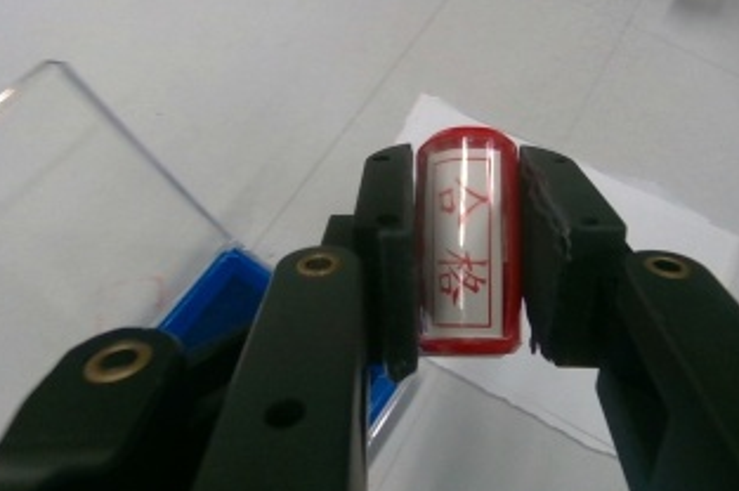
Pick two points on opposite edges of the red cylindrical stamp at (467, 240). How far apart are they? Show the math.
Actual size ≈ 4.8 cm
Edges: (466, 126), (470, 355)
Size in the image = √((470 − 466)² + (355 − 126)²) = 229 px
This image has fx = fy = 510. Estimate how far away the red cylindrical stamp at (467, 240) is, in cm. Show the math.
Depth = focal length × actual size ÷ size in the image = 510 × 4.8 ÷ 229 = 10.7 cm
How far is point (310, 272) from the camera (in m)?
0.078
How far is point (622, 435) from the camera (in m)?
0.079
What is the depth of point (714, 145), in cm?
25.2
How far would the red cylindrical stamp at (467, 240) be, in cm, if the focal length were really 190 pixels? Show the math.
Depth = focal length × actual size ÷ size in the image = 190 × 4.8 ÷ 229 = 4.0 cm
